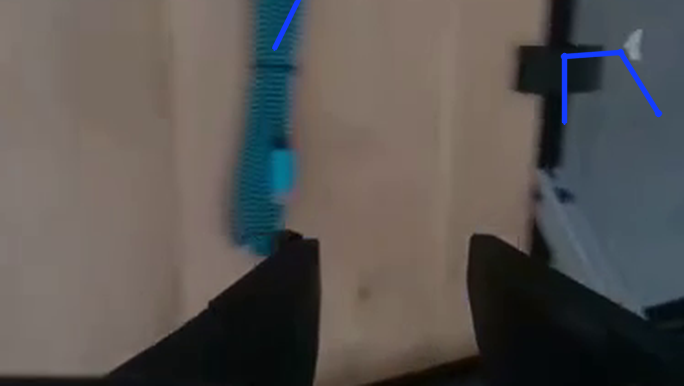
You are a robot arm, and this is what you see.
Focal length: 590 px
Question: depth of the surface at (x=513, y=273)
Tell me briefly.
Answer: Somewhere near 3.4 inches.

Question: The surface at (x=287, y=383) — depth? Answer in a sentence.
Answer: The depth is 3.0 inches.

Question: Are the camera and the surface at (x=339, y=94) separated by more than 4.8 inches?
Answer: Yes

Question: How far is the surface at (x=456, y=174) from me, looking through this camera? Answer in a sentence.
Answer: The surface at (x=456, y=174) sits about 13.0 inches away.

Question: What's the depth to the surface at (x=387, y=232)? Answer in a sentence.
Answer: It's 12.6 inches away.

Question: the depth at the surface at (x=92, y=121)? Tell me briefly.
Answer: Depth: 9.6 inches.

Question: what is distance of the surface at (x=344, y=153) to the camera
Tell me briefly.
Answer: Approximately 11.7 inches.

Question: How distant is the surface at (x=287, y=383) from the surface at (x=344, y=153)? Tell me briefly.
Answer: ~8.9 inches

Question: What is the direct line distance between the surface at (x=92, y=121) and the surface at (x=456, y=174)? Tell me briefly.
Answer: roughly 7.4 inches

